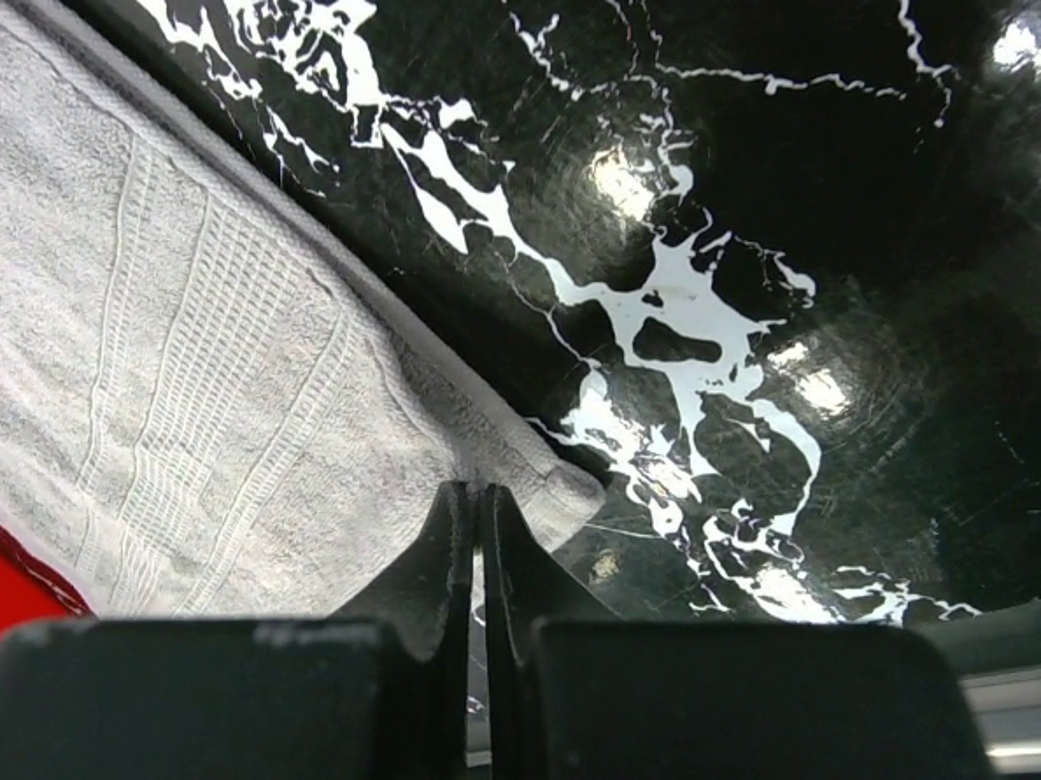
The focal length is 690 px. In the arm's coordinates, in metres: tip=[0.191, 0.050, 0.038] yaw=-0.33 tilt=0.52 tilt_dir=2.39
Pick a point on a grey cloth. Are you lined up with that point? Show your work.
Grey cloth: pixel (167, 390)
Where the gripper would land: (535, 423)
Error right in the image ≈ -0.121 m
Error up in the image ≈ -0.020 m (as if seen from straight overhead; perspective puts the point's pixel above the landing spot)
Image right, in the arm's axes = (cos(yaw), sin(yaw)) = (cos(-0.33), sin(-0.33)) = (0.946, -0.324)
Image up, in the arm's axes = (-sin(yaw), cos(yaw)) = (0.324, 0.946)
Move = error right · image right + error up · image up = -0.121 · (0.946, -0.324) + (-0.020) · (0.324, 0.946) = (-0.121, 0.020) m
Target = tip + move = (0.191, 0.050) + (-0.121, 0.020) = (0.070, 0.070) m
Distance to move = √((-0.121)² + 0.020²) = 0.123 m
Lined up (within 0.02 m)? 0.123 ≥ 0.02, so no
